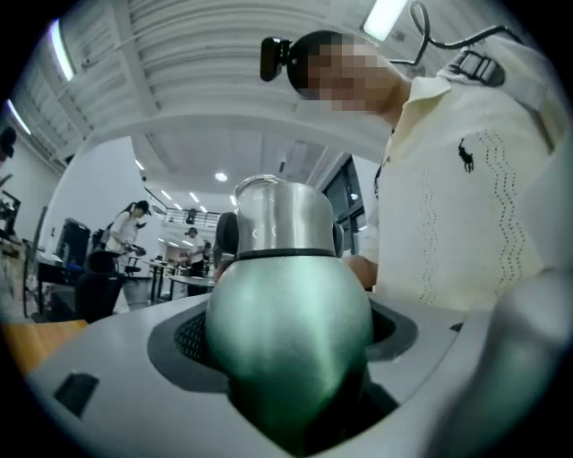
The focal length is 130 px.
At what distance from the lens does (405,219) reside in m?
0.205

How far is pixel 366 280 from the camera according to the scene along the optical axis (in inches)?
13.69

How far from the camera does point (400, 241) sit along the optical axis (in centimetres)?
21.3

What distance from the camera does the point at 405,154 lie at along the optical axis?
0.202 metres

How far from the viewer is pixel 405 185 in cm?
20.4

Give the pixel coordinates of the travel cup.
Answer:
(286,349)

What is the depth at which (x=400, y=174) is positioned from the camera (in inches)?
8.50
